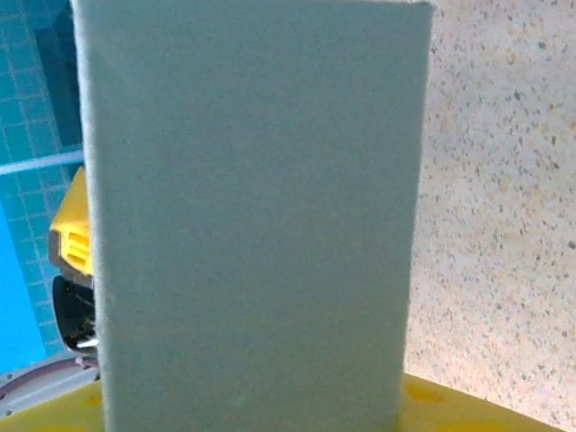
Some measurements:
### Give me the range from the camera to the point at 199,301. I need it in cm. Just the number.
6.1

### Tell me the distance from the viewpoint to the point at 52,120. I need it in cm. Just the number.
73.8

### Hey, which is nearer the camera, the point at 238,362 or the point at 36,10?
point at 238,362

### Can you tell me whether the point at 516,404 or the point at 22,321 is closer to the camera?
point at 516,404

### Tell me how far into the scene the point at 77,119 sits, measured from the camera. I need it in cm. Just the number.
74.9

